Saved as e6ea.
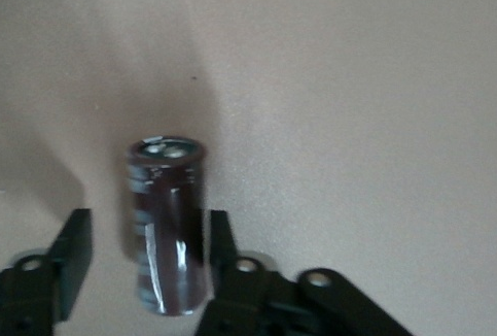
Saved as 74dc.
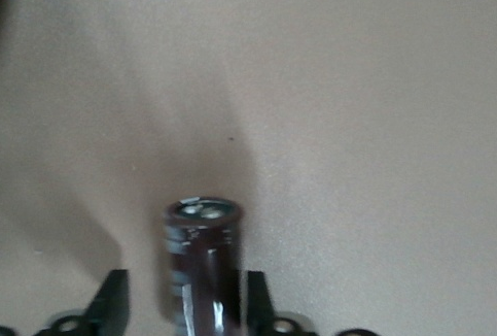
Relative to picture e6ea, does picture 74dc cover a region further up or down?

up

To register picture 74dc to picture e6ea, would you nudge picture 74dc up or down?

up

